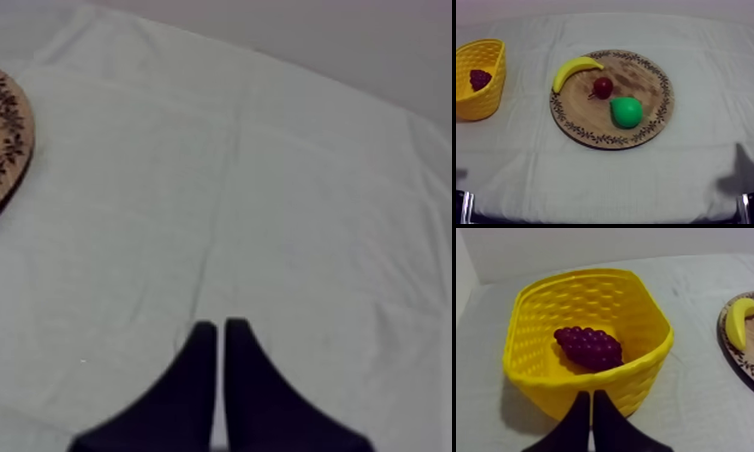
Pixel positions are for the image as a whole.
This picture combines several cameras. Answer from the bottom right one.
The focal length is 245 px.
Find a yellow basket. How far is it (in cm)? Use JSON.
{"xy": [644, 373], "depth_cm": 23.9}
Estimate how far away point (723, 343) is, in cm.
37.7
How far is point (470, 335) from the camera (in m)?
0.51
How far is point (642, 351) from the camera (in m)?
0.35
